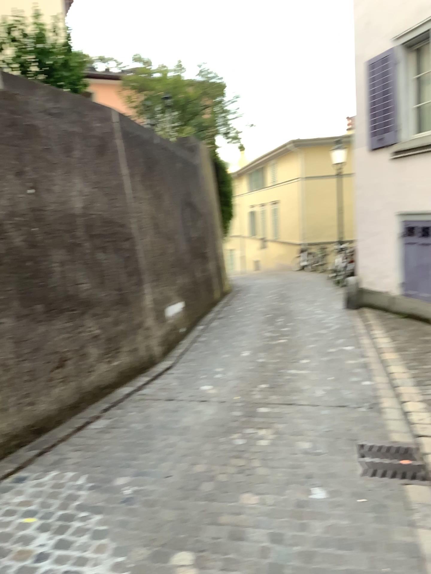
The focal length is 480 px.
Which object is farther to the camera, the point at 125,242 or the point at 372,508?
the point at 125,242

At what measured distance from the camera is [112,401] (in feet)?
13.7

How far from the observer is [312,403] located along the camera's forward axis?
3.99 m

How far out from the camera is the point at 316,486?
2.71 meters

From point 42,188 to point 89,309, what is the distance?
1.11 m

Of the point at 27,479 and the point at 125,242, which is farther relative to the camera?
the point at 125,242

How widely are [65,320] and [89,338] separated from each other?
0.38 meters

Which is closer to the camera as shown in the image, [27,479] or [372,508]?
[372,508]

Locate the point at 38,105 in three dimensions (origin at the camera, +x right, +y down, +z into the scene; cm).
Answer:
(-144, -145, 389)

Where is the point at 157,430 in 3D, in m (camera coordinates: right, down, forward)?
(-0.44, 1.07, 3.56)

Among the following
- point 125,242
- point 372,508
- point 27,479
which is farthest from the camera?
point 125,242

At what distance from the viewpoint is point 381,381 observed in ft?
14.7

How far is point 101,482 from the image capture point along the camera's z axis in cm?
284

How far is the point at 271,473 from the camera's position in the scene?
2.88 metres

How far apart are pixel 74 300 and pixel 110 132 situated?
1889 mm

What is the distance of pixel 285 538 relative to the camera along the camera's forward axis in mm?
2270

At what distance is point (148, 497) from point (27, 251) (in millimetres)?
1987

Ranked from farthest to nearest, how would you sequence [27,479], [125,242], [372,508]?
[125,242] → [27,479] → [372,508]

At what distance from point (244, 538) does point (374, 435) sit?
1.46 metres

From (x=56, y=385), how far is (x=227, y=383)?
1.60 metres

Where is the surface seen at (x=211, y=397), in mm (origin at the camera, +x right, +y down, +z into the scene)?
(-47, 985, 4250)

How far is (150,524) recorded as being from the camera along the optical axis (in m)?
2.41

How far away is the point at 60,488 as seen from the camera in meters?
2.78
